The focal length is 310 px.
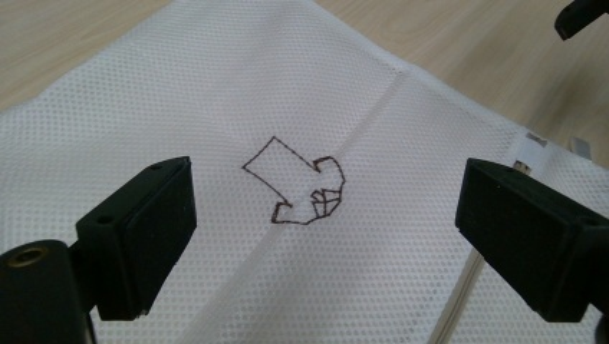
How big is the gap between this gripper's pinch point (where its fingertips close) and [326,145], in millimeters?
119

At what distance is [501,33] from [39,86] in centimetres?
41.1

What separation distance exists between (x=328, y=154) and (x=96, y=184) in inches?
6.08

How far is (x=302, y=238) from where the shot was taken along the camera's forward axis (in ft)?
0.645

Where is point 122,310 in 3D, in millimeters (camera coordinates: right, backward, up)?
(-40, -68, -30)

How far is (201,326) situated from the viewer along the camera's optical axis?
0.560 feet

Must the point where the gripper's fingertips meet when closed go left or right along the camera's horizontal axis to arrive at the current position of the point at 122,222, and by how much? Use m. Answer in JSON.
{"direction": "left", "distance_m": 0.048}

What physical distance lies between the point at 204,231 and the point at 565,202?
0.575 feet

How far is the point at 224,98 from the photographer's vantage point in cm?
24.1

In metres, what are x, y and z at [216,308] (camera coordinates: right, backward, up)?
(-0.050, -0.175, -0.077)

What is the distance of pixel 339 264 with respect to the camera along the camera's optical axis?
192 mm

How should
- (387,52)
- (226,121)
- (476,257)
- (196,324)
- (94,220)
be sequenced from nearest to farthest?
(94,220) < (196,324) < (476,257) < (226,121) < (387,52)

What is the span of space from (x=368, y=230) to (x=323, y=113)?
9.5cm

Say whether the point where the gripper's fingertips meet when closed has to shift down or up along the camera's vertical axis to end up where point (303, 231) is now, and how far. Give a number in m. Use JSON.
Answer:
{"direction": "down", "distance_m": 0.036}

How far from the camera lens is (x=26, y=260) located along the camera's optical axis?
6.2 cm

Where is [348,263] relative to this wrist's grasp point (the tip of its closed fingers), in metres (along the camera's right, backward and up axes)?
(0.017, -0.081, -0.054)

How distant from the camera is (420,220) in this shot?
210 mm

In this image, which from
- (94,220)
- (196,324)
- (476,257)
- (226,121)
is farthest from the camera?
(226,121)

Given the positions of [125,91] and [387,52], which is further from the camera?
[387,52]

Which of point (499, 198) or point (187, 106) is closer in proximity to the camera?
point (499, 198)

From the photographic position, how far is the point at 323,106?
244 mm

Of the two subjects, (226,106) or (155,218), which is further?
(226,106)

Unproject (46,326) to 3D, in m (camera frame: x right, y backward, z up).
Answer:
(-0.040, -0.048, -0.024)

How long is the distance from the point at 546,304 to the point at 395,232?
13.5 centimetres

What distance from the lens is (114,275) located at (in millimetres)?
66

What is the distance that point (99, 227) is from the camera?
0.206 feet

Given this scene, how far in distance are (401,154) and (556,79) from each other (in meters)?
0.189
